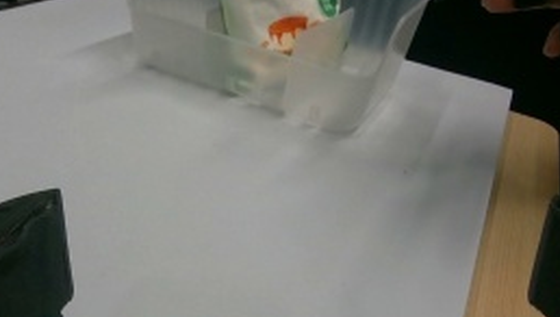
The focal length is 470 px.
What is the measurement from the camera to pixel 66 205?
0.841 ft

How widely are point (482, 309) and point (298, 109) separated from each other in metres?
0.193

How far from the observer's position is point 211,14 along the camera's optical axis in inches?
14.95

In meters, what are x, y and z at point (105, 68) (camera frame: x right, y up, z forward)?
(-0.154, 0.079, 0.414)

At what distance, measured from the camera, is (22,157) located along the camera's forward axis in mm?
287

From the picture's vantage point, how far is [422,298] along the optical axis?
0.240 m

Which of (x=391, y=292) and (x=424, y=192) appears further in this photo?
(x=424, y=192)

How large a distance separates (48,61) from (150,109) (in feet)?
0.398

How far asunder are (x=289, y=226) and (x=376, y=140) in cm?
13.7

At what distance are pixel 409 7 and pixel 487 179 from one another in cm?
16.9

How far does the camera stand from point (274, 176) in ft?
1.024

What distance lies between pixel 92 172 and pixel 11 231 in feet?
0.758

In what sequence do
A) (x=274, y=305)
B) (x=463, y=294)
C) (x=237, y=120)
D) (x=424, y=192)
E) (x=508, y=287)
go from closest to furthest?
1. (x=274, y=305)
2. (x=463, y=294)
3. (x=508, y=287)
4. (x=424, y=192)
5. (x=237, y=120)

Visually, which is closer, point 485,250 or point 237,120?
point 485,250

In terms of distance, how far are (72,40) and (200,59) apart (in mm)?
155

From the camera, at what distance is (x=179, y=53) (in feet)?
1.299

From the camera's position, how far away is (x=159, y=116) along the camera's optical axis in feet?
1.172

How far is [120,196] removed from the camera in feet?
0.885

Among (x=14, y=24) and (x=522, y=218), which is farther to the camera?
(x=14, y=24)

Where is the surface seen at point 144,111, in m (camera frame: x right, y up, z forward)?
(-0.104, 0.035, 0.358)

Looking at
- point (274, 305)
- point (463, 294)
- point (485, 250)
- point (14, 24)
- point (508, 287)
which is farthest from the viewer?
point (14, 24)

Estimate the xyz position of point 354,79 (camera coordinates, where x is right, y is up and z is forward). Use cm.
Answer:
(5.2, 5.5, 34.1)

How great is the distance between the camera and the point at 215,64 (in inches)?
15.16
